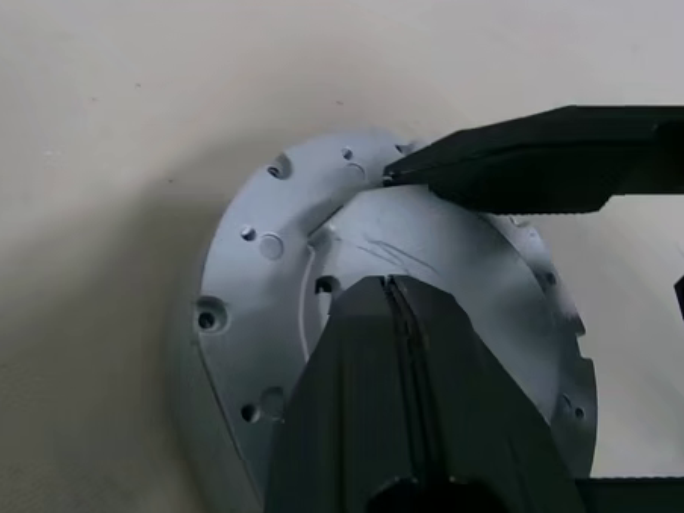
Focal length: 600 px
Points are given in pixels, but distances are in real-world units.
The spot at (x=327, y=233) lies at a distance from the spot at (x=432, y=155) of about 3 cm.
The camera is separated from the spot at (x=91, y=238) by 12 cm.
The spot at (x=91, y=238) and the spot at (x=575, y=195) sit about 10 cm from each other.
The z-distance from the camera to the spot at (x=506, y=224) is 14 cm.
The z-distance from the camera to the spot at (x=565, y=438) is 12 cm.
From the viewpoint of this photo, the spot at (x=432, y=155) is 13 cm away.
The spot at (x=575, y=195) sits 13 cm from the camera.
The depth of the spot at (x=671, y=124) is 12 cm.
